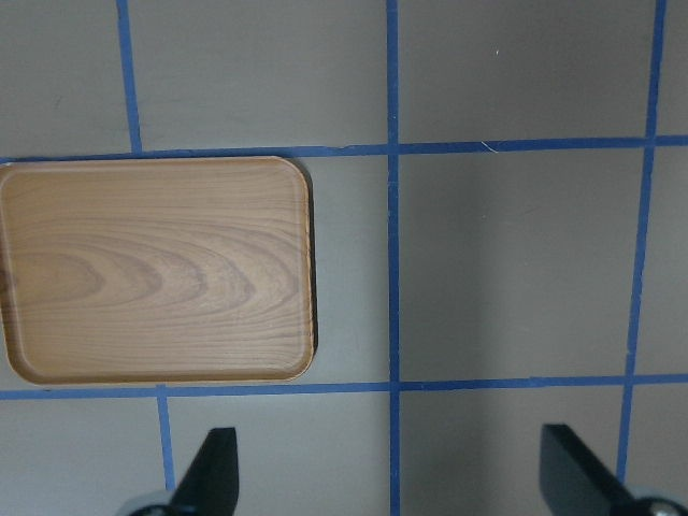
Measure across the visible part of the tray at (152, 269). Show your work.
Physical size ≈ 22.4 cm
Opposite edges: (155, 160), (158, 380)
Size in pixels = √((158 − 155)² + (380 − 160)²) = 220 px
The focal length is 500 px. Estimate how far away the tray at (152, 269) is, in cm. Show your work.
Distance = focal length × physical size / size in pixels = 500 × 22.4 / 220 = 50.9 cm
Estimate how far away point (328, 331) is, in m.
0.504
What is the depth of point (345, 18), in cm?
44.9
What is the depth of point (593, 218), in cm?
48.2
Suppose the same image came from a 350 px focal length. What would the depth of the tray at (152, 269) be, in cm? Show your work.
Distance = focal length × physical size / size in pixels = 350 × 22.4 / 220 = 35.6 cm
